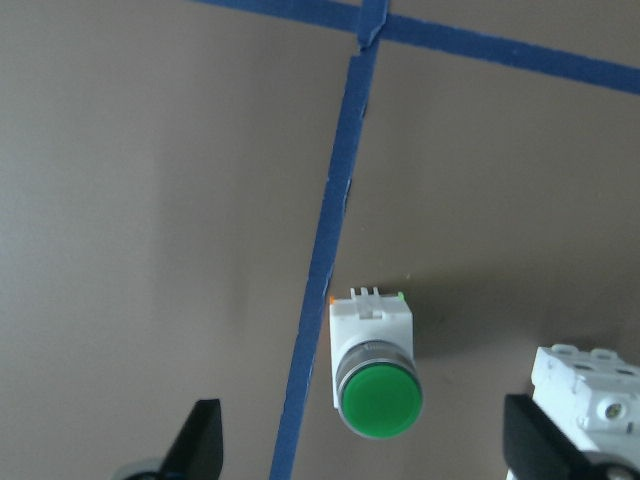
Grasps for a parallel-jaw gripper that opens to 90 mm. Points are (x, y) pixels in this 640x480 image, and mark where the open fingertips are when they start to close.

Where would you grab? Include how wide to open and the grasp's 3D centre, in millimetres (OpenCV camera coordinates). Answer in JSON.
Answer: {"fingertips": [[301, 352], [442, 349]], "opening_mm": 52, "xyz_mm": [17, 42, 171]}

